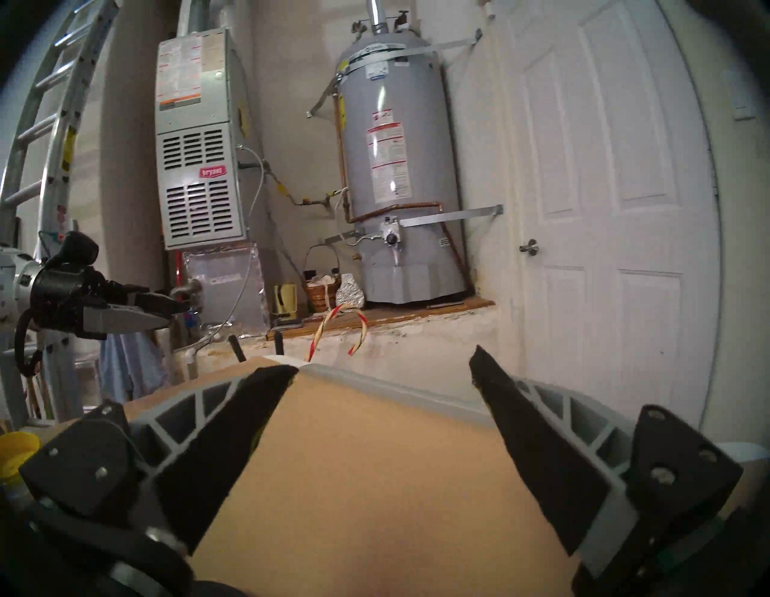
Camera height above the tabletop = 164 mm.
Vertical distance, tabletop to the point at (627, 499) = 109 mm.
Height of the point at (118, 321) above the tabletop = 120 mm.
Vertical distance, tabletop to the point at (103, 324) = 120 mm.
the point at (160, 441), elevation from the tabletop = 126 mm.
